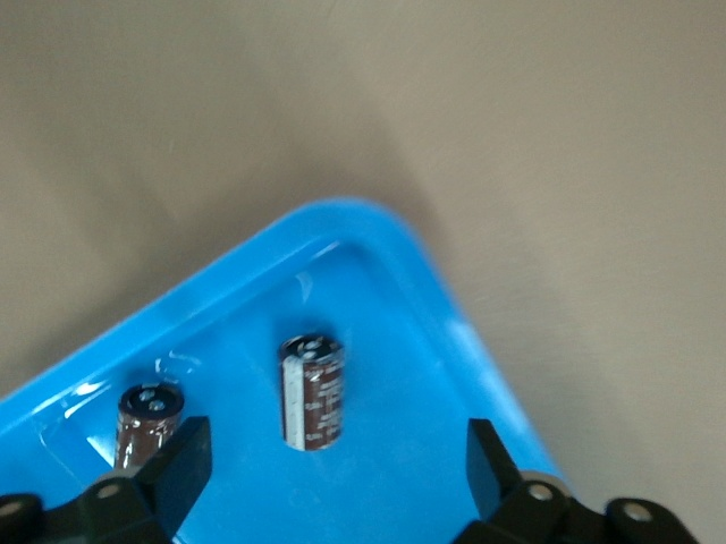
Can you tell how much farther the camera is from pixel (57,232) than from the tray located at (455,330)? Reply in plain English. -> Something like 3.0 cm.
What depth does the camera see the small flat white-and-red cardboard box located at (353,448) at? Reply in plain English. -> I don't see the small flat white-and-red cardboard box anywhere in the frame.
